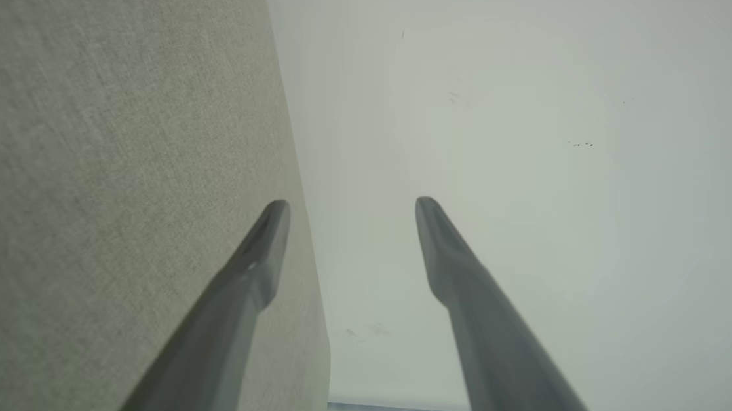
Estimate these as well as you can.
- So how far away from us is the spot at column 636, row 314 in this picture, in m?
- 0.869m
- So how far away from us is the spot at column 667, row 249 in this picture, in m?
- 0.745m
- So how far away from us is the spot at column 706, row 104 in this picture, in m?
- 0.537m
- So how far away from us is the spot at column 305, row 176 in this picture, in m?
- 0.691m
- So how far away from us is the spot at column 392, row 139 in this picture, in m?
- 0.629m
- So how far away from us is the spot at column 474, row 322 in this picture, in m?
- 0.068m
